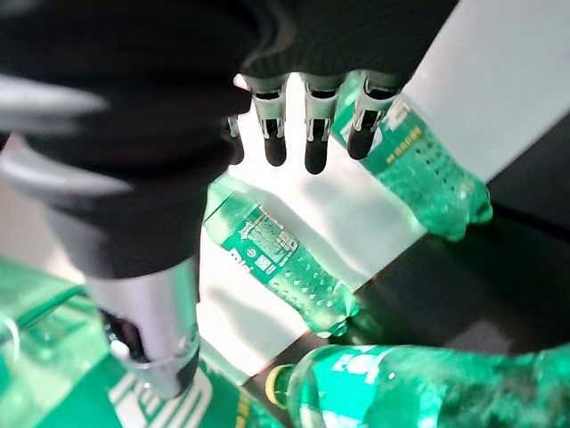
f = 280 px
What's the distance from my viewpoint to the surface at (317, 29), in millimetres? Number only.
60
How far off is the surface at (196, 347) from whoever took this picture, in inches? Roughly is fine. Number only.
4
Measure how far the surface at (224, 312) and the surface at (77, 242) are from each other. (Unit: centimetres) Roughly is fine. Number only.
31
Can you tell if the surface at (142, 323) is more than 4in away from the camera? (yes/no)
No
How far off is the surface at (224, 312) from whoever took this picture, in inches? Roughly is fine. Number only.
14
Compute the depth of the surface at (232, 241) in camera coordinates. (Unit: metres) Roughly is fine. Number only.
0.24
